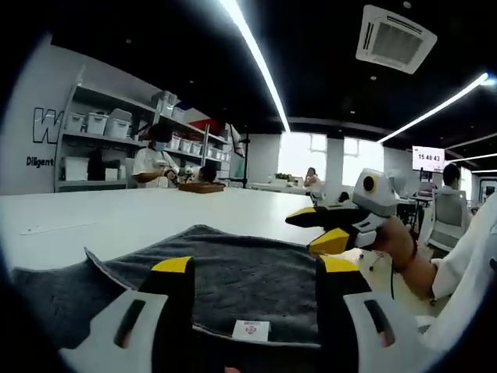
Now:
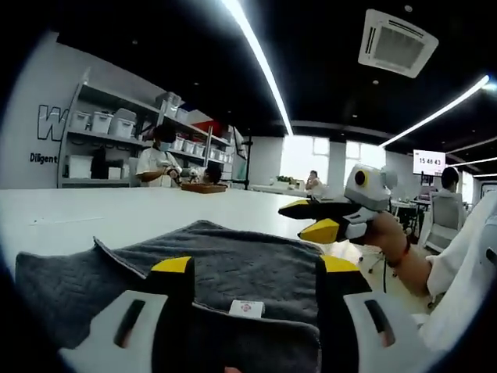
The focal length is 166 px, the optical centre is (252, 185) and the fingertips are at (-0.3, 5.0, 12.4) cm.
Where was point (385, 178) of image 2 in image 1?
[393, 182]
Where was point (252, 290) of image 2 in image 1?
[255, 304]
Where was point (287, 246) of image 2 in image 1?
[289, 252]
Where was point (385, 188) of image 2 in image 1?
[394, 192]
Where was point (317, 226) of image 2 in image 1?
[327, 237]
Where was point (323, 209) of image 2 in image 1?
[330, 217]
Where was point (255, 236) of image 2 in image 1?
[256, 241]
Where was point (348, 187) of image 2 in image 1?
[355, 192]
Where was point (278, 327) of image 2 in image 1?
[286, 349]
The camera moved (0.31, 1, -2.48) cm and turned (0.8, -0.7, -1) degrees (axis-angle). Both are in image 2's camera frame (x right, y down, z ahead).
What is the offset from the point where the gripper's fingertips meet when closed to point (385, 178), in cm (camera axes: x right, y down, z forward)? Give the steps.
In image 1: (393, 182)
Lens distortion: too large to triangulate
Estimated depth ≈ 19.7 cm
Right of the camera ≈ 20.8 cm
Down from the camera ≈ -1.1 cm
Offset = (right, down, depth) - fingertips = (20.8, -1.1, 19.7) - (-0.3, 5.0, 12.4) = (21.1, -6.1, 7.3) cm
Between the fingers? no
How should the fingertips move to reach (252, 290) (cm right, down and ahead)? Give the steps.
In image 1: (255, 304)
Lens distortion: too large to triangulate
Estimated depth ≈ 18.4 cm
Right of the camera ≈ 0.0 cm
Down from the camera ≈ 13.6 cm
Offset = (right, down, depth) - fingertips = (0.0, 13.6, 18.4) - (-0.3, 5.0, 12.4) = (0.3, 8.6, 6.0) cm
Between the fingers? no
